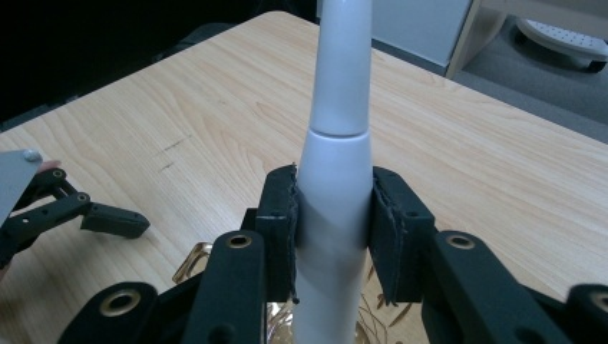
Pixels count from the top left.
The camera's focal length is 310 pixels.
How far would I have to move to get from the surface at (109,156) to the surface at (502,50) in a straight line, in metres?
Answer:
About 1.71 metres.
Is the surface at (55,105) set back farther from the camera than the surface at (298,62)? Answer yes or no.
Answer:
Yes.
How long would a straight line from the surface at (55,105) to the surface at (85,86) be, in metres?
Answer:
About 0.13 metres.
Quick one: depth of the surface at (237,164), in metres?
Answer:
About 0.29 metres.
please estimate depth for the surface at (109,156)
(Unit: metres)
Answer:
About 0.29 metres.
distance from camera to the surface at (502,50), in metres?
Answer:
About 1.45 metres.
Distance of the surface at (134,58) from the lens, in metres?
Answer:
About 1.34 metres.
